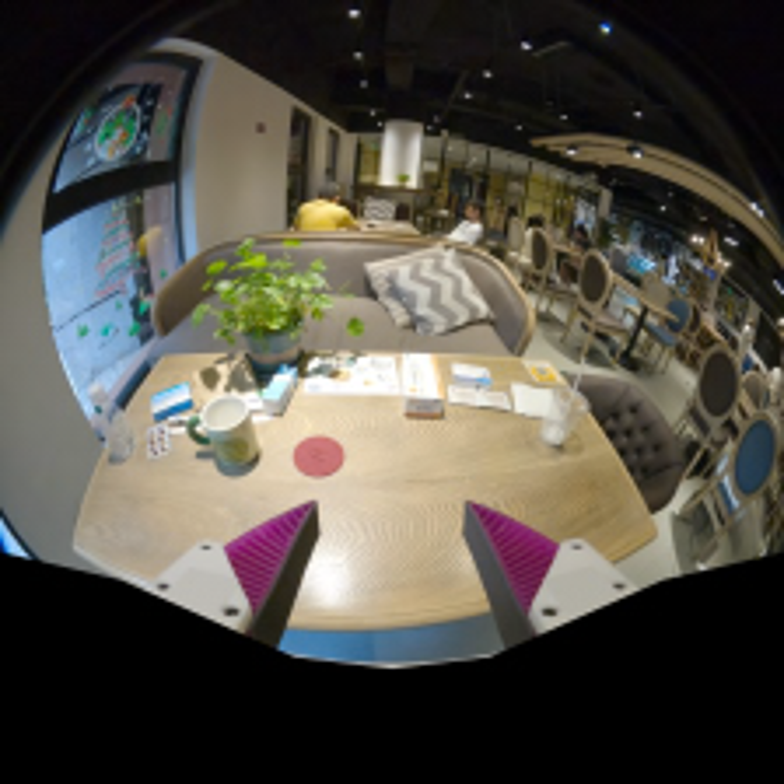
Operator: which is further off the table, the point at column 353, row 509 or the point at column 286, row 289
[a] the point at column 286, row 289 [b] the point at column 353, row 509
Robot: a
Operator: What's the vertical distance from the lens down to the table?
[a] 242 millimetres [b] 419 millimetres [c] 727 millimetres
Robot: b
